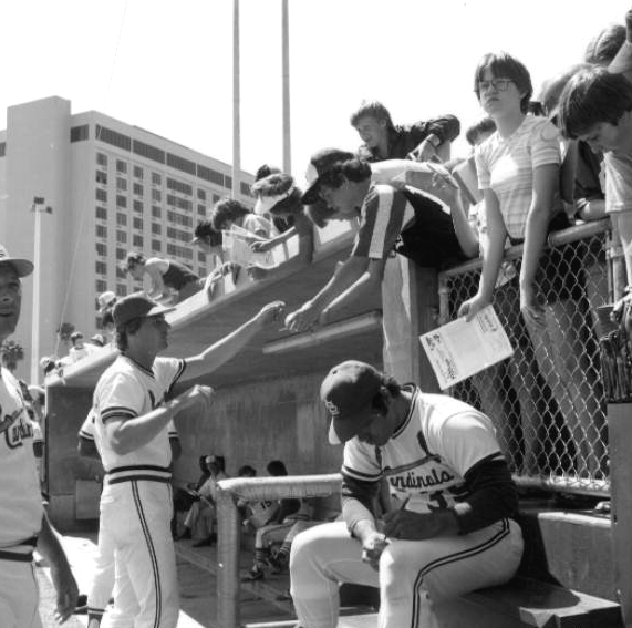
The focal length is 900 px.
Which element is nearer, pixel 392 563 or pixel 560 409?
pixel 392 563

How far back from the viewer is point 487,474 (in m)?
2.96

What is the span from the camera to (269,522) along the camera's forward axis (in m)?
9.37

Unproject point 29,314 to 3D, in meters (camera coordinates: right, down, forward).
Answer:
(-1.85, 0.00, 5.77)

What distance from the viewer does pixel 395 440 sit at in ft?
10.4

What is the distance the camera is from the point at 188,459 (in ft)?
47.2

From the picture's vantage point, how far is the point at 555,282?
3.46 m

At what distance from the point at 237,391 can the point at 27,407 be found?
921 cm

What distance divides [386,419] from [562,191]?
111 centimetres

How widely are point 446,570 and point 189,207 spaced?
371 centimetres

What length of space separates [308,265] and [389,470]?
216 centimetres

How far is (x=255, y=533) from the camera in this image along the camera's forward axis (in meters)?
10.0

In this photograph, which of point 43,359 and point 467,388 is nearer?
point 467,388

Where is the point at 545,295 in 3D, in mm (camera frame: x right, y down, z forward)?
(879, -72, 3444)

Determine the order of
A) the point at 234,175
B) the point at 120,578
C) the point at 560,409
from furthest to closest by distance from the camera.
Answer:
the point at 234,175 → the point at 120,578 → the point at 560,409

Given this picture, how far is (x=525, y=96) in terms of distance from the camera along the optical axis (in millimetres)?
3539

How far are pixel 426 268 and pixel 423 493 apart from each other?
1264mm

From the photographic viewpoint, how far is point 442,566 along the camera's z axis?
2.90 m

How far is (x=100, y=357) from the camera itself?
34.0 ft

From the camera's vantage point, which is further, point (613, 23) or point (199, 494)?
point (199, 494)

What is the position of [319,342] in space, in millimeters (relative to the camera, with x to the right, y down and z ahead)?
(27, 234, 7297)

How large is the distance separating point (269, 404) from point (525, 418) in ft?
25.8

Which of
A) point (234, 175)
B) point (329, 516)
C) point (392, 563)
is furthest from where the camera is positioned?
point (329, 516)
